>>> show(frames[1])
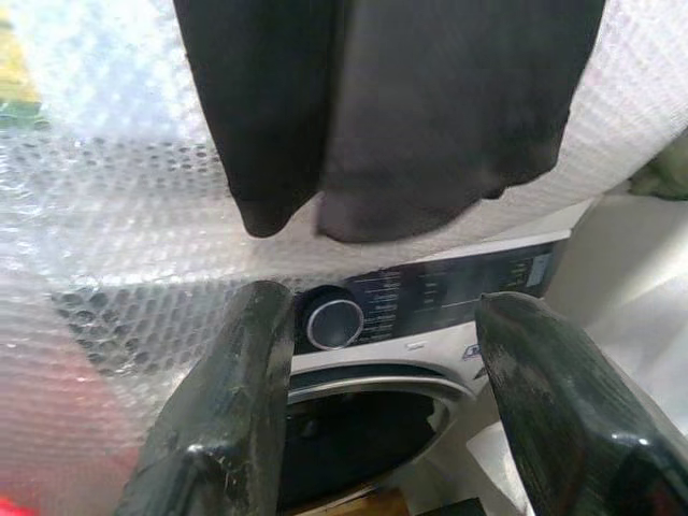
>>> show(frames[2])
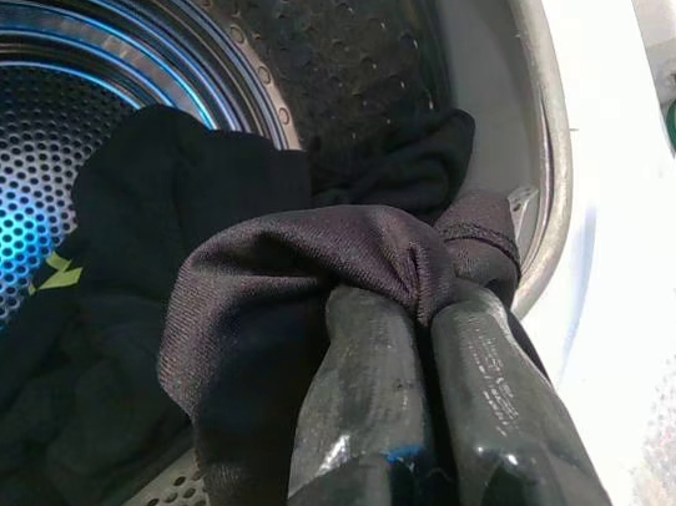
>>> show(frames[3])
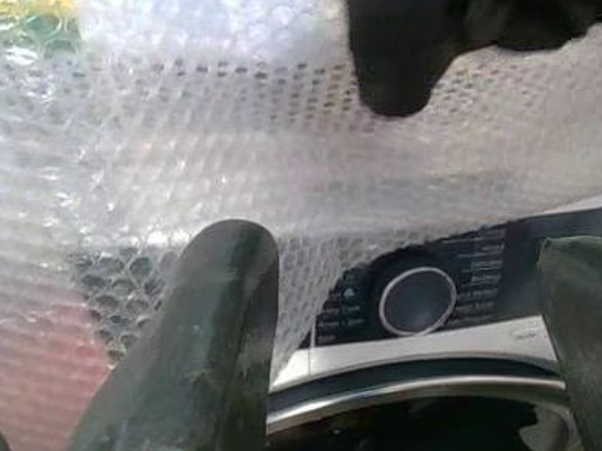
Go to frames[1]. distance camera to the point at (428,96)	166 mm.
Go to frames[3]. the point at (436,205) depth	328 mm.
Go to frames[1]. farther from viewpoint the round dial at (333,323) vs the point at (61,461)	The round dial at (333,323).
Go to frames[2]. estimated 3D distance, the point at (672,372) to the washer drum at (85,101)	662 mm.
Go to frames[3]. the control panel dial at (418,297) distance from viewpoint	383 mm.
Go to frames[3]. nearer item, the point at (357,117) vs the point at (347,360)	The point at (357,117).
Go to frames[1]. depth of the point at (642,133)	288 mm.
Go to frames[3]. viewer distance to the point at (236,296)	76 mm.
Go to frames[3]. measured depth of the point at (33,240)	220 mm.
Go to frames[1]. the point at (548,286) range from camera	510 mm.
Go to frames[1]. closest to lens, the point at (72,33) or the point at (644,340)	The point at (72,33).
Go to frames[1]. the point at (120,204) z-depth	195 mm.
